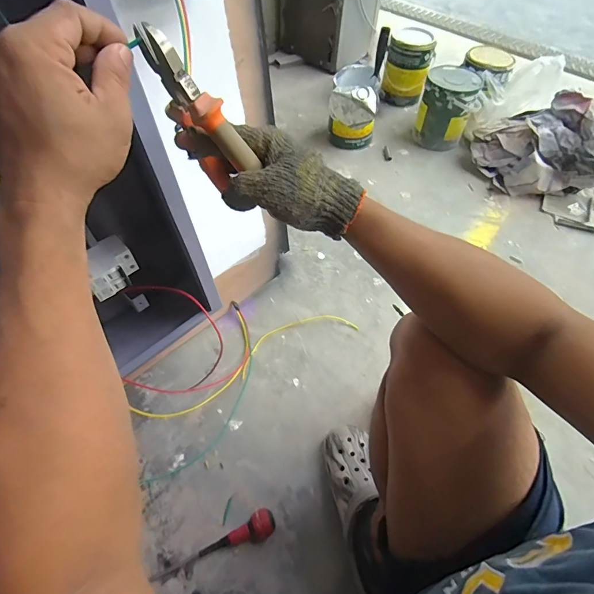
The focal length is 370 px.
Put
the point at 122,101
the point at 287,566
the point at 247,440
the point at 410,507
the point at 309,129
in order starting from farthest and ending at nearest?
the point at 309,129 → the point at 247,440 → the point at 287,566 → the point at 410,507 → the point at 122,101

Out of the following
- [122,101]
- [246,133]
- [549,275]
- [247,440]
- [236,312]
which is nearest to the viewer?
[122,101]

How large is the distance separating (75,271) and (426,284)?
0.894 feet

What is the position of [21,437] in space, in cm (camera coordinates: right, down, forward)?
(-14.5, 7.4, 19.6)

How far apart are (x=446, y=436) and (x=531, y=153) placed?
1.05m

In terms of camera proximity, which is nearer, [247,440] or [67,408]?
[67,408]

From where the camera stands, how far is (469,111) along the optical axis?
45.30 inches

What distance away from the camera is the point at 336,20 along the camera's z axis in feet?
4.61

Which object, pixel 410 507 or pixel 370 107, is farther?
pixel 370 107

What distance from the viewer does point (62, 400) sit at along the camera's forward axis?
0.681 feet

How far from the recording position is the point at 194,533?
616 mm

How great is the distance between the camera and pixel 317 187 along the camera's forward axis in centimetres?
30.9

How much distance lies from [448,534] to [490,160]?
112.1cm

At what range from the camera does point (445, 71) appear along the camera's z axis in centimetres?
115.8

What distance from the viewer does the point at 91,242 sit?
0.50 m

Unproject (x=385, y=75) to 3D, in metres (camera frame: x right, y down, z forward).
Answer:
(0.331, -0.825, 1.360)

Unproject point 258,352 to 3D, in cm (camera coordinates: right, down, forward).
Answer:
(-8.2, 12.1, 80.2)

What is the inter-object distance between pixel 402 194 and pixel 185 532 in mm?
998

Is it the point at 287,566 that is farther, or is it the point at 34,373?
the point at 287,566

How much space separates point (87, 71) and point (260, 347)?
0.63m

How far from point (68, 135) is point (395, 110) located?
1457 millimetres

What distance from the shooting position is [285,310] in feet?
2.89

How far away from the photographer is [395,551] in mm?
410
